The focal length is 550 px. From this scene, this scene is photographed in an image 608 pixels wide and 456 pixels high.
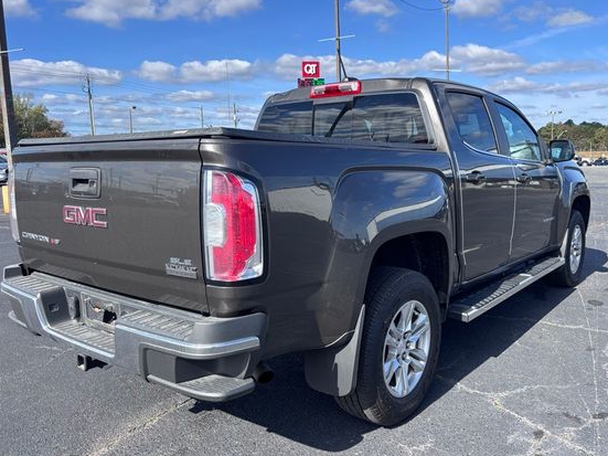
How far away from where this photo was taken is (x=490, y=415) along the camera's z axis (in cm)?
331

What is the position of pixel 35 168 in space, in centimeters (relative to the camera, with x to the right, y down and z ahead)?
(-157, -35, 325)

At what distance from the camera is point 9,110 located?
13431 mm

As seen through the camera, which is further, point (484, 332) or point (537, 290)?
point (537, 290)

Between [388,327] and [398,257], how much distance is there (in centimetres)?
68

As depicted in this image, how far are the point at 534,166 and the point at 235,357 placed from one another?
3809 millimetres

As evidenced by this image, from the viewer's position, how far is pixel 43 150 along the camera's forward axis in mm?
3201

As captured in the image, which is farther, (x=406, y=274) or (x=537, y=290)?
(x=537, y=290)

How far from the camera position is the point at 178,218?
8.00 feet

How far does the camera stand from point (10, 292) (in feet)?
10.8

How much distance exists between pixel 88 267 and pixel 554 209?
4.47 m

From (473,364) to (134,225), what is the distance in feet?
8.96

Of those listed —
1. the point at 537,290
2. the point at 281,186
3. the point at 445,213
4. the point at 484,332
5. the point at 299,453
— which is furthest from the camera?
the point at 537,290

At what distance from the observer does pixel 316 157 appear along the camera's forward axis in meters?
2.60

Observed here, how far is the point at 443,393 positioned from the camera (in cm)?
364

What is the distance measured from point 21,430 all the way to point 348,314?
204 cm

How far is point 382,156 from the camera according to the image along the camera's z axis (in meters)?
3.02

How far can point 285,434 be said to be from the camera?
3167mm

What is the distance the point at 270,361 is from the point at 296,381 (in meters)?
0.45

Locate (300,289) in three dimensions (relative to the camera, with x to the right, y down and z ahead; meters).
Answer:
(-0.01, 0.28, 2.55)

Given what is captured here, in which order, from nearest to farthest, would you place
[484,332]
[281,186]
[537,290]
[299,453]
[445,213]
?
[281,186] → [299,453] → [445,213] → [484,332] → [537,290]

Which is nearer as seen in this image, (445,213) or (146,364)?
(146,364)

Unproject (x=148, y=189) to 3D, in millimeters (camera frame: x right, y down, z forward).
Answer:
(-716, -178, 2549)
